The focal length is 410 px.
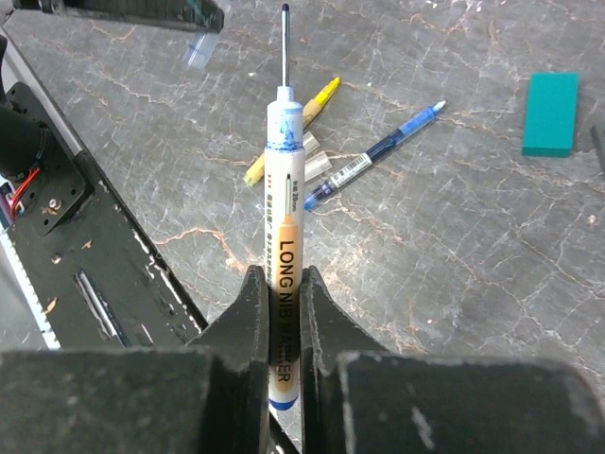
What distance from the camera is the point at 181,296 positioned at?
31.7 centimetres

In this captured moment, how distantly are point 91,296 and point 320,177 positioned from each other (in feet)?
0.725

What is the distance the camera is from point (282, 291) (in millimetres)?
117

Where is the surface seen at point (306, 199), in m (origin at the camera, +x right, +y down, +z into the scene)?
(0.003, -0.020, 0.292)

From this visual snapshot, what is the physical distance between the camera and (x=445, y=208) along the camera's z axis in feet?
0.866

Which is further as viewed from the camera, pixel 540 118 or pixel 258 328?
pixel 540 118

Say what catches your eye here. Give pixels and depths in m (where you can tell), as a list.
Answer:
- marker (283, 199): 0.110 m
- long nib (285, 43)

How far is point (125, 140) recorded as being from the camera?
38.1 cm

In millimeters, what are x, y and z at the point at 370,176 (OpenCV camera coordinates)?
(47, -35, 287)

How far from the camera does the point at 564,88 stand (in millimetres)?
245

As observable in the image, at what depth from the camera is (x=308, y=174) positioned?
0.294 meters

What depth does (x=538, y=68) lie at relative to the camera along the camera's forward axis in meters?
0.266

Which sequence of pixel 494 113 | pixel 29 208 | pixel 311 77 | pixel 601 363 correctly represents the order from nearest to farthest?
1. pixel 601 363
2. pixel 494 113
3. pixel 311 77
4. pixel 29 208

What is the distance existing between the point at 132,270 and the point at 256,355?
29.7 cm

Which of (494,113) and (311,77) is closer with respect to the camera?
(494,113)

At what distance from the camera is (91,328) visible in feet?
1.099

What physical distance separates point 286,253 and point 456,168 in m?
0.190

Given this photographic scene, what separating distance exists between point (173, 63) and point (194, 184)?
132 mm
